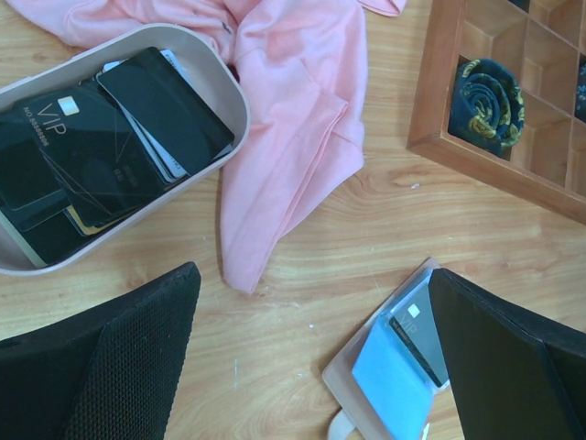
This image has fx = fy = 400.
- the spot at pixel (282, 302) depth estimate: 32.4 cm
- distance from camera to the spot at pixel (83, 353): 7.8 cm
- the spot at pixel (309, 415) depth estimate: 32.3 cm
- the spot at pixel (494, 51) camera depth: 42.5 cm
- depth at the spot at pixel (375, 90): 37.6 cm
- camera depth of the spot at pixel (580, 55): 42.8 cm
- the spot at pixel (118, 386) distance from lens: 9.1 cm
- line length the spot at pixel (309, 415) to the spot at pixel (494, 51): 41.9 cm
